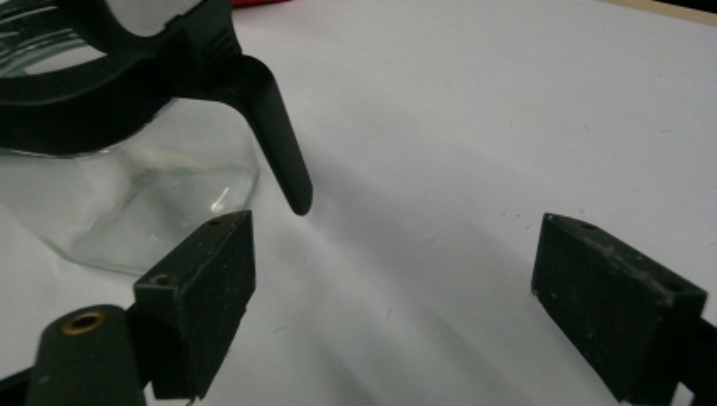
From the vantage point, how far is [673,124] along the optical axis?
19.4 centimetres

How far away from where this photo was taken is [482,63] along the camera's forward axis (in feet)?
0.81

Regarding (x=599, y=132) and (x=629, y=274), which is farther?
(x=599, y=132)

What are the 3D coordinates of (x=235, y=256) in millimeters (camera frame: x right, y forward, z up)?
(-28, 84, -12)

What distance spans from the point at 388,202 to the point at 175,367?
0.12 m

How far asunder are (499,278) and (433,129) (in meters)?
0.09

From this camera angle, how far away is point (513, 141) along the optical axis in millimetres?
192

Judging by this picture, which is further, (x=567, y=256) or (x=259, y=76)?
(x=259, y=76)

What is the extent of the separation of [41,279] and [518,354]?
0.614 feet

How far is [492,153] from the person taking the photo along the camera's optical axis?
0.613 feet

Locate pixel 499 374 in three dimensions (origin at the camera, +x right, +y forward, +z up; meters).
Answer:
(0.046, 0.118, -0.056)

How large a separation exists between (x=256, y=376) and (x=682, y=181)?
0.20 meters

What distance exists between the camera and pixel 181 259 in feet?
0.23

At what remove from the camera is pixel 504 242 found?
151 millimetres

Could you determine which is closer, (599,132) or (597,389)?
(597,389)

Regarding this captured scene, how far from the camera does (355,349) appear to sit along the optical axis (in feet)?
0.41

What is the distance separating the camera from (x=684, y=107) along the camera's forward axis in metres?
0.20
